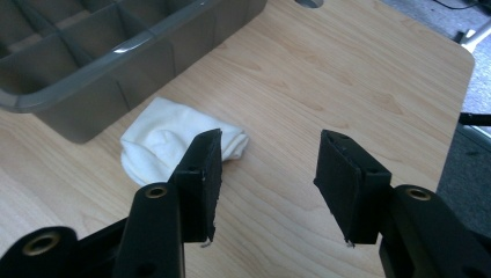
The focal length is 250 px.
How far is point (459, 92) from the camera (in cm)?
32.9
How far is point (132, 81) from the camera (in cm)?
21.2
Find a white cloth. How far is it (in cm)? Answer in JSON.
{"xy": [165, 141], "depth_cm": 20.7}
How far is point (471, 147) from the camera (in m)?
1.071
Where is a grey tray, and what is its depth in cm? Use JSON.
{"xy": [87, 87], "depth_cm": 17.5}
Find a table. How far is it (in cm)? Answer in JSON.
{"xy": [360, 75], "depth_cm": 31.2}
